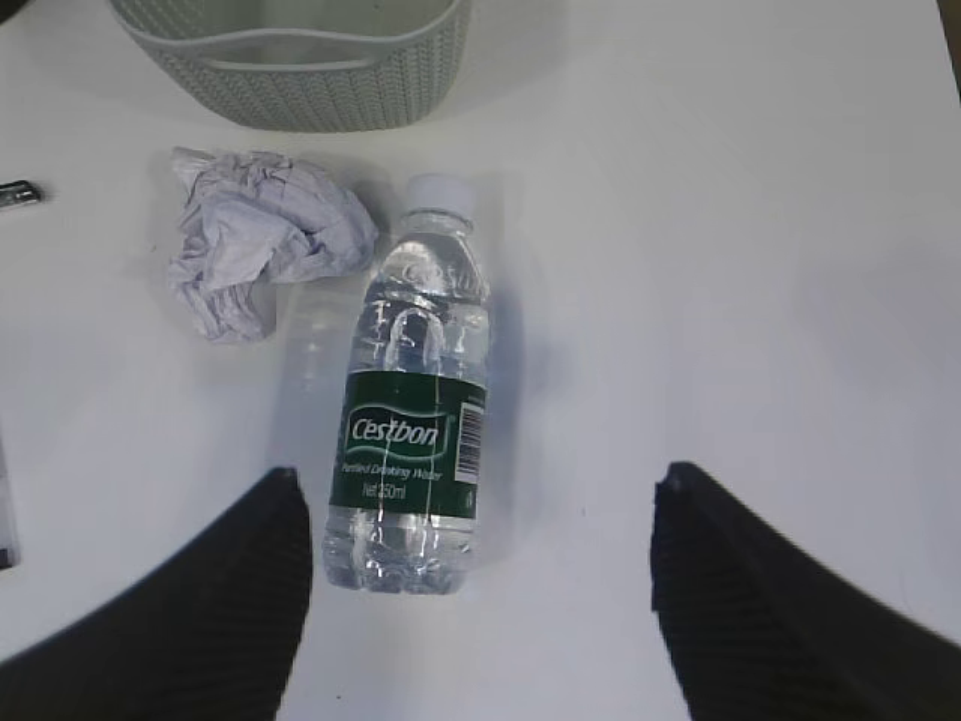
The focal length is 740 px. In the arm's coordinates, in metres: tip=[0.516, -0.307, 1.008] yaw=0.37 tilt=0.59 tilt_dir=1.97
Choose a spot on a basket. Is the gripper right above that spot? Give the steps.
Basket: pixel (308, 66)
Going straight down, the gripper lands at: (477, 467)
Offset right in the picture ~ -0.067 m
Offset up in the picture ~ 0.162 m
Picture right, in the arm's axes = (cos(yaw), sin(yaw)) = (cos(0.37), sin(0.37)) = (0.932, 0.362)
Picture up, in the arm's axes = (-sin(yaw), cos(yaw)) = (-0.362, 0.932)
Move = offset right * picture right + offset up * picture up = -0.067 * (0.932, 0.362) + 0.162 * (-0.362, 0.932) = (-0.121, 0.127) m
Target = tip + move = (0.516, -0.307) + (-0.121, 0.127) = (0.395, -0.180) m
Length of the move = sqrt((-0.121)**2 + 0.127**2) = 0.175 m
Lined up (within 0.02 m)? 0.175 >= 0.02, so no
